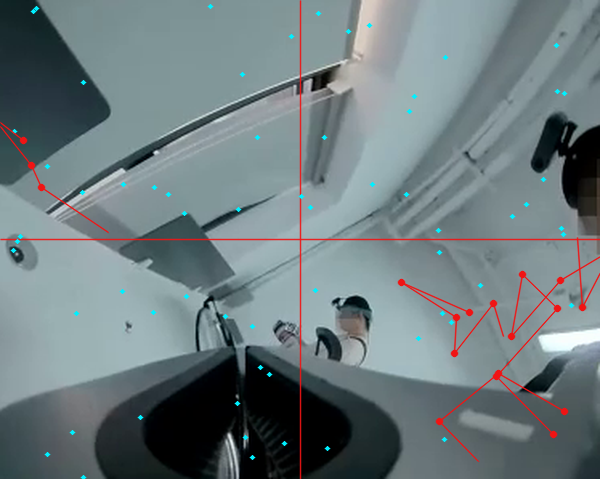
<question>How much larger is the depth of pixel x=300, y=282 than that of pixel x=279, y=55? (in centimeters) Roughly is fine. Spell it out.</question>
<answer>two hundred eleven centimetres</answer>
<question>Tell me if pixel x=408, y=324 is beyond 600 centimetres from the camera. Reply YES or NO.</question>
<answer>NO</answer>
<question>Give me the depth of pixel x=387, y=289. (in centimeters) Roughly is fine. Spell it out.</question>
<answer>two hundred seventy-three centimetres</answer>
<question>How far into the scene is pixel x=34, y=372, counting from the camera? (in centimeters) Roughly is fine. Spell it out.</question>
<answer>eighteen centimetres</answer>
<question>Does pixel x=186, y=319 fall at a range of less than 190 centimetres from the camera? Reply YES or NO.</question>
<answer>YES</answer>
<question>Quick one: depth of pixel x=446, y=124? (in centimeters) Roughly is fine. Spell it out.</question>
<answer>one hundred fifty-eight centimetres</answer>
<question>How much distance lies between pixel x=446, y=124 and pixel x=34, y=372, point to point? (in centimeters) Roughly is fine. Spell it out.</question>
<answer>two hundred twenty-two centimetres</answer>
